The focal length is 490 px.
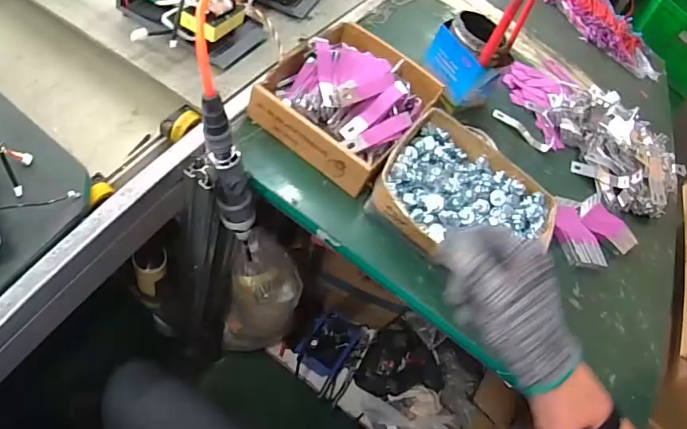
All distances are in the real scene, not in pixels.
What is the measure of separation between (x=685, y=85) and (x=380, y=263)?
7.851 ft

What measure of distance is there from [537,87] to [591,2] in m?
0.565

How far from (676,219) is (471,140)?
1.840 feet

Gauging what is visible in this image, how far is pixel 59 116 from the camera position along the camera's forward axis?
58.7 cm

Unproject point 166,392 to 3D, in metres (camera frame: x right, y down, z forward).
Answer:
(-0.209, 0.218, 0.538)

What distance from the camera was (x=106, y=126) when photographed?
59.4cm

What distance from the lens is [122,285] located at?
4.095 feet

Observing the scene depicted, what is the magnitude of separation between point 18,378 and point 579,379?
116.7cm

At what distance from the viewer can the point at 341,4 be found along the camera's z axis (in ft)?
2.554

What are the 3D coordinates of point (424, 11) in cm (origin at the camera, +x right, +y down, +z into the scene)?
(16.0, -36.8, 83.8)

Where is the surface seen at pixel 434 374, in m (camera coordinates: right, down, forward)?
(0.226, 0.373, 1.104)

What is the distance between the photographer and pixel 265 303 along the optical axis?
87.7 cm

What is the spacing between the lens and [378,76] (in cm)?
59.1

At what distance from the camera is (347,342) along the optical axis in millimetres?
1116

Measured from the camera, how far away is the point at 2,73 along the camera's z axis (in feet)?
2.019

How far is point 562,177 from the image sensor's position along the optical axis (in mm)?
730

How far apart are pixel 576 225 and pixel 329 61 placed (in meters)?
0.412

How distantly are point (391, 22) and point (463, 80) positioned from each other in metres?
0.200
